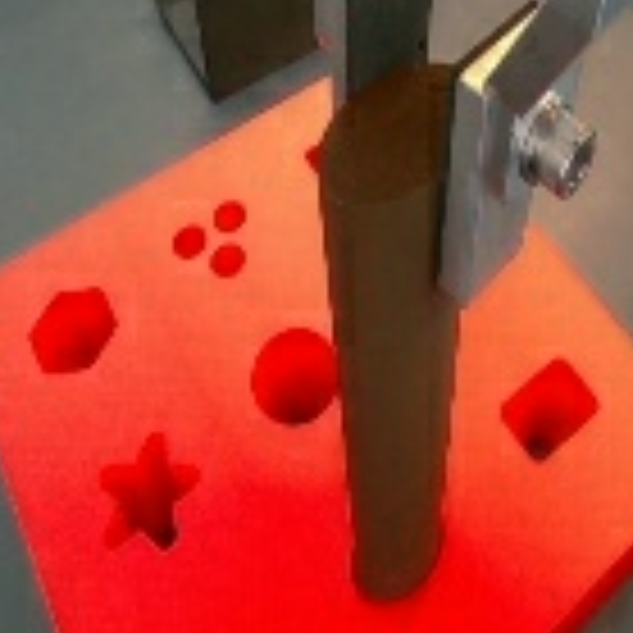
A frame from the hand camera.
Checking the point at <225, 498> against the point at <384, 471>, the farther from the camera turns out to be the point at <225, 498>.
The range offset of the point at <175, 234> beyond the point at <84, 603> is 3.1 inches.
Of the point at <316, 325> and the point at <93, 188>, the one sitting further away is the point at <93, 188>.
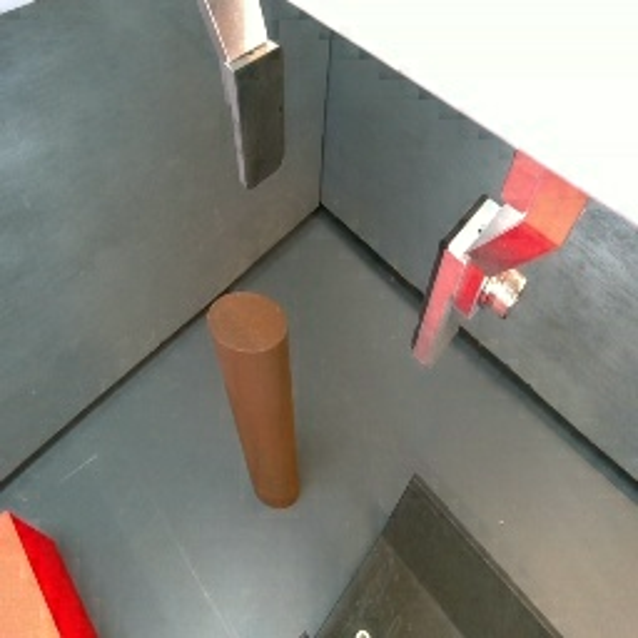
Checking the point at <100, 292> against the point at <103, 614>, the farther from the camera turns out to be the point at <100, 292>.
